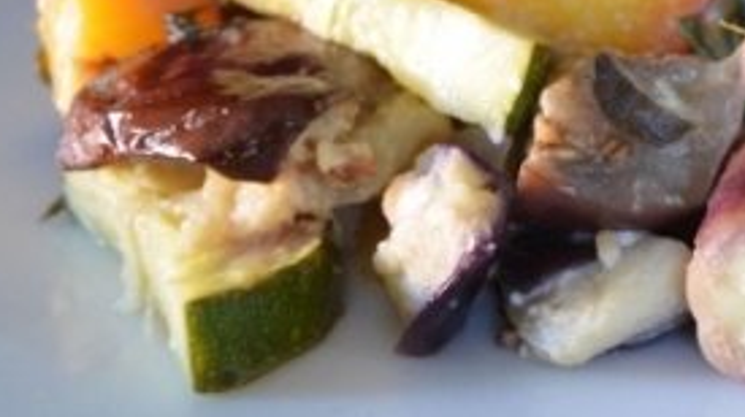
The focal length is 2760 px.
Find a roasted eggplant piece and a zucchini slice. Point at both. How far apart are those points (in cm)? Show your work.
Roasted eggplant piece: pixel (215, 98), depth ≈ 30.9 cm
Zucchini slice: pixel (364, 14), depth ≈ 32.1 cm
Offset across the image ≈ 1.8 cm
Depth offset = 32.1 − 30.9 = 1.2 cm
Total distance = √(offset across the image² + depth offset²) = √(1.8² + 1.2²) = 2.2 cm
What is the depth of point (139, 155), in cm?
30.9
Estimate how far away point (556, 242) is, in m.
0.31
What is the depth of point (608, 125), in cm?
30.5
